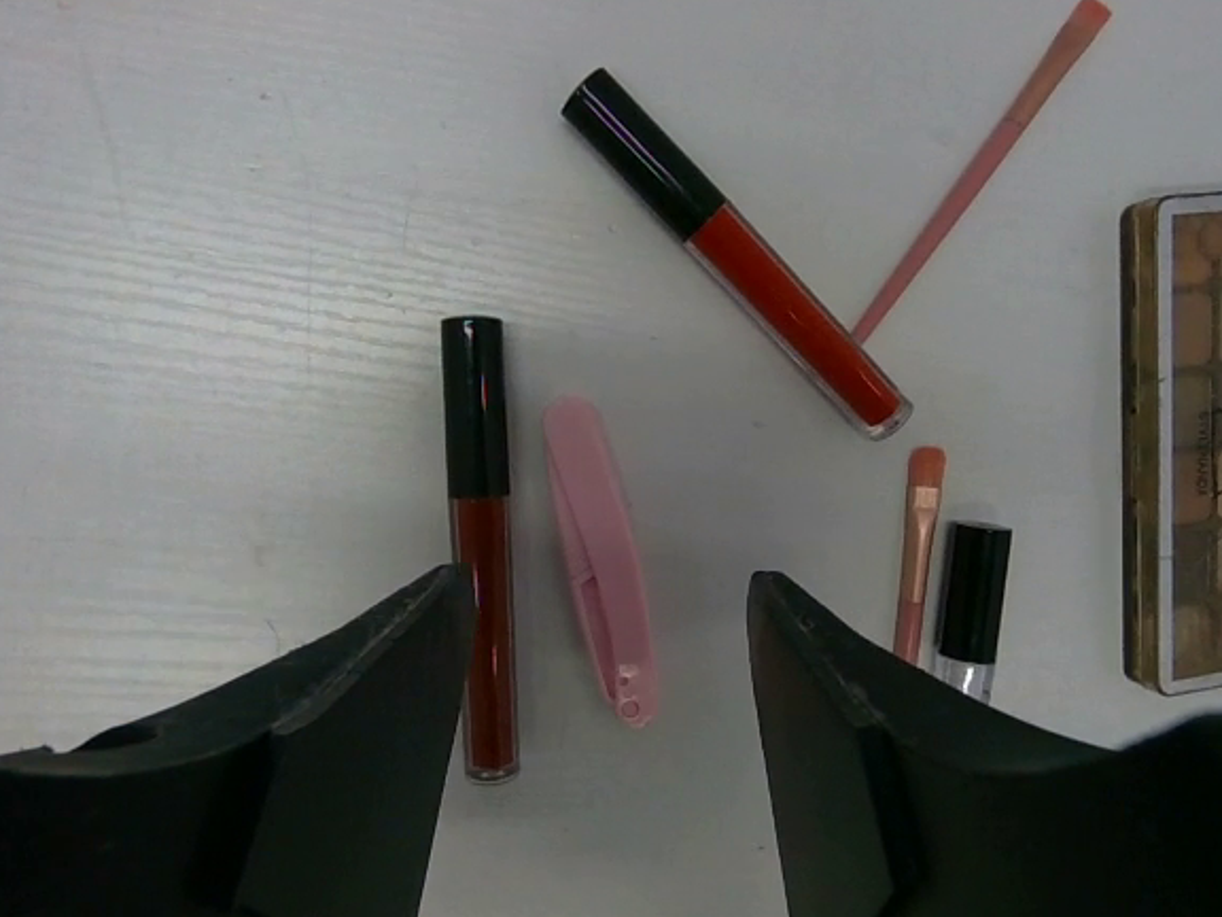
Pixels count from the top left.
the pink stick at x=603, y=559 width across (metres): 0.016
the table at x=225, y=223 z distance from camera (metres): 0.169
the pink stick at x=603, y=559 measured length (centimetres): 7.9
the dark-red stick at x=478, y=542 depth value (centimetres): 17.9
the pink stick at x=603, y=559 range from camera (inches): 7.5
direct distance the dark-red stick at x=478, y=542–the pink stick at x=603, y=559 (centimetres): 2.9
